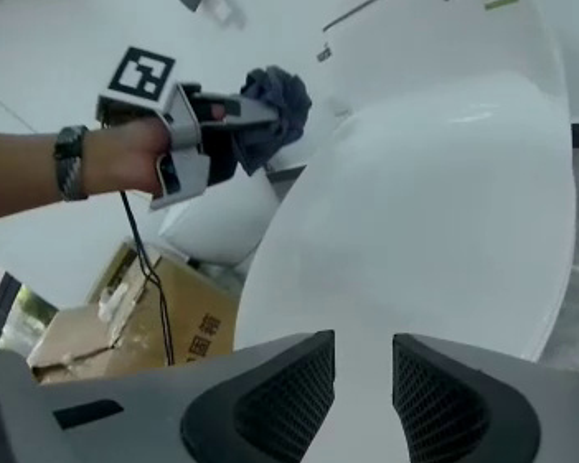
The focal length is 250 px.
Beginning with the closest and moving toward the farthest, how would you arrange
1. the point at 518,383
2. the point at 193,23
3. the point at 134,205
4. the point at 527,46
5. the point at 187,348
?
the point at 518,383, the point at 527,46, the point at 187,348, the point at 193,23, the point at 134,205

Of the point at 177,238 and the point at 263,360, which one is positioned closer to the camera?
the point at 263,360

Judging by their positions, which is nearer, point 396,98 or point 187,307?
point 396,98

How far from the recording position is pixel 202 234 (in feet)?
4.038

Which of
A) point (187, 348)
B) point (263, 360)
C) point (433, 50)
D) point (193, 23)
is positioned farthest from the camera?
point (193, 23)

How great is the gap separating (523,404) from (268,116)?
12.59 inches

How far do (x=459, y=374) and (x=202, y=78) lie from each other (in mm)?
1536

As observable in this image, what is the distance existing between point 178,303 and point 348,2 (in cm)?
84.7

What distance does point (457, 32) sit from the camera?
0.240 m

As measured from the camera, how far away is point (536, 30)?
152mm

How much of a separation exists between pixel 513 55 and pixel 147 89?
442 millimetres

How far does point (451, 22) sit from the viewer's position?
23.7cm

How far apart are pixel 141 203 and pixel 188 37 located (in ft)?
3.415

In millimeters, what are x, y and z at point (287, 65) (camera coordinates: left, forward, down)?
(38, 859, -634)

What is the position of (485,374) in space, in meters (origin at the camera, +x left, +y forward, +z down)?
(-0.057, 0.056, 0.047)

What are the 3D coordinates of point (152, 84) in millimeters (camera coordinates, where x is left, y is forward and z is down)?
(134, 209, -129)

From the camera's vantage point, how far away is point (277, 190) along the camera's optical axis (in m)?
1.662

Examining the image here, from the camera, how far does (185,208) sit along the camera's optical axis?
1.174 metres

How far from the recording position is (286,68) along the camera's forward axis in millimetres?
879

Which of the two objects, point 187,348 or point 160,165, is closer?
point 160,165

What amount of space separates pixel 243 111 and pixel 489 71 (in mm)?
350

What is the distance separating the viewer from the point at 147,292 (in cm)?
70.4

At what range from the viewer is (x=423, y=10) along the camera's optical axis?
254 mm
